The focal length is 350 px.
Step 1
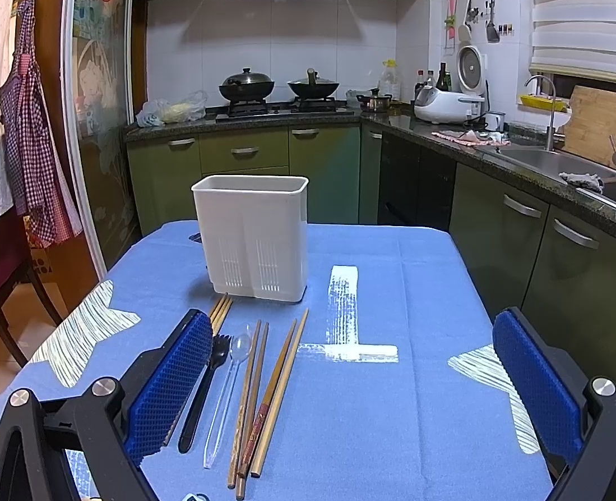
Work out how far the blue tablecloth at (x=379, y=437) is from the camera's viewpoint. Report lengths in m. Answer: 0.28 m
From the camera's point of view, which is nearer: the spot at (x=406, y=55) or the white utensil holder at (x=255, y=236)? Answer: the white utensil holder at (x=255, y=236)
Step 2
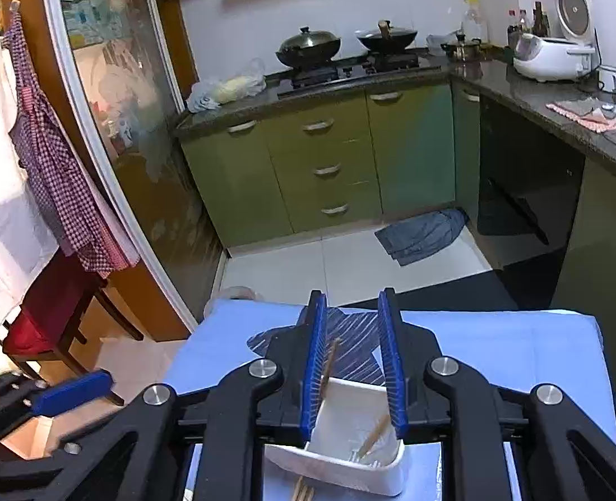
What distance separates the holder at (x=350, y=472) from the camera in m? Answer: 0.21 m
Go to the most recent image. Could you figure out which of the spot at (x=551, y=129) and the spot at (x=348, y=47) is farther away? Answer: the spot at (x=348, y=47)
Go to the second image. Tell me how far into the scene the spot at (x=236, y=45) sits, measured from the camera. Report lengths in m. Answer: 1.68 m
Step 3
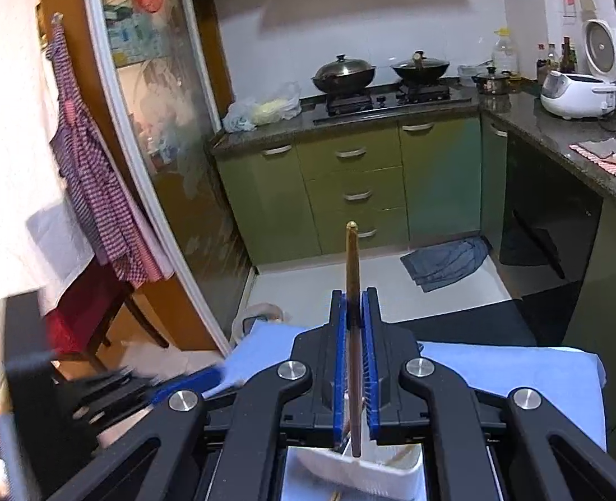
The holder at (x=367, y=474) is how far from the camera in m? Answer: 0.27 m
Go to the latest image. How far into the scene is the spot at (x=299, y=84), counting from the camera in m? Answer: 1.85 m
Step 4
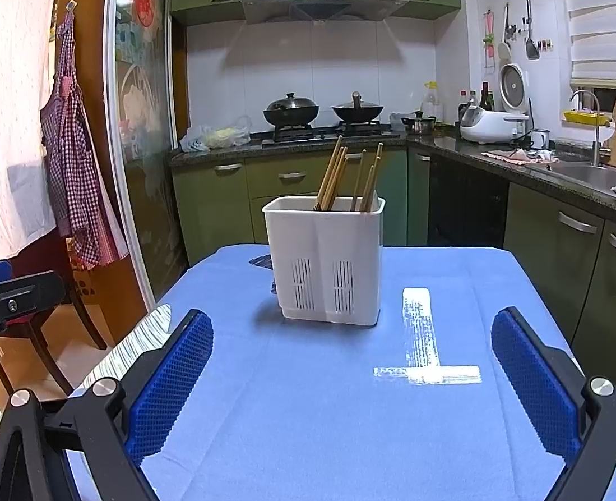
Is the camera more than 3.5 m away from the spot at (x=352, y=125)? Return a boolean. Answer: false
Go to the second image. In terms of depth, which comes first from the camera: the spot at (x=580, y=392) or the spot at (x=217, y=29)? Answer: the spot at (x=580, y=392)
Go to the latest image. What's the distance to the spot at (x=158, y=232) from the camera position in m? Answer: 1.55 m
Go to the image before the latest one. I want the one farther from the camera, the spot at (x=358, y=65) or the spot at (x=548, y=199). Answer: the spot at (x=358, y=65)
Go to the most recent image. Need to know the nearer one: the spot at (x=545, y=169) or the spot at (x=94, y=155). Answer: the spot at (x=545, y=169)
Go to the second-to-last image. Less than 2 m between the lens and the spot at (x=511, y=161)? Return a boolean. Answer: true
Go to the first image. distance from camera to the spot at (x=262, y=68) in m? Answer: 2.02 m
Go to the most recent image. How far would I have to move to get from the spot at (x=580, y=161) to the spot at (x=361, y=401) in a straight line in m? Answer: 1.25 m
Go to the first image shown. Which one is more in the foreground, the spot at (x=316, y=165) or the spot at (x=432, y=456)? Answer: the spot at (x=432, y=456)
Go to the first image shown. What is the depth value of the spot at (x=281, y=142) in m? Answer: 1.74 m
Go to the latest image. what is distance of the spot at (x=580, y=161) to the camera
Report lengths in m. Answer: 0.97 m
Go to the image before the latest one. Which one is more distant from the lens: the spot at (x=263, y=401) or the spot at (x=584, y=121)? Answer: the spot at (x=584, y=121)
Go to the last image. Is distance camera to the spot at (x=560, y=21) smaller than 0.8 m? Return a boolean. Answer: false
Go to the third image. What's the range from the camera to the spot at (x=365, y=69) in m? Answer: 1.46 m
